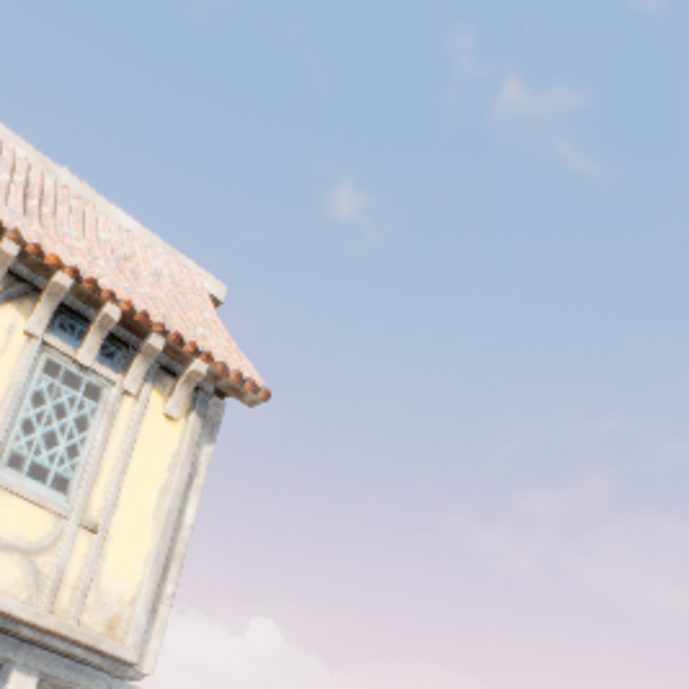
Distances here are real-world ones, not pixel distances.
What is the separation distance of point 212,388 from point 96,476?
1.72 meters

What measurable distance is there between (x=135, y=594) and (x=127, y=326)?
2.52 metres

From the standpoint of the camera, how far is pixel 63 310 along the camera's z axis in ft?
24.9

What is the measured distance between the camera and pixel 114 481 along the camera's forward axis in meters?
7.22

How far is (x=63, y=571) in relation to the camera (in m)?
6.52

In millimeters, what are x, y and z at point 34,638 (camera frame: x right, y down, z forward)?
(-2584, 2418, 6256)

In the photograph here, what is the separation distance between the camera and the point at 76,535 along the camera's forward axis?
6.78m

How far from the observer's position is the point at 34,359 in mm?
7122

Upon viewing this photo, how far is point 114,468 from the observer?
7.32 m

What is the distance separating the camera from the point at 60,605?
6419 millimetres

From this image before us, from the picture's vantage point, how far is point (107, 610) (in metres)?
6.70

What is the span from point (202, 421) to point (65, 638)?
2.64m

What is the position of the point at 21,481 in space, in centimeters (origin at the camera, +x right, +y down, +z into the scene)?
(-275, 115, 662)

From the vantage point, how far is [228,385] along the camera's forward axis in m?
8.32

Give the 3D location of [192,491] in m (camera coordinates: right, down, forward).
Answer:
(-1.54, 1.46, 7.95)
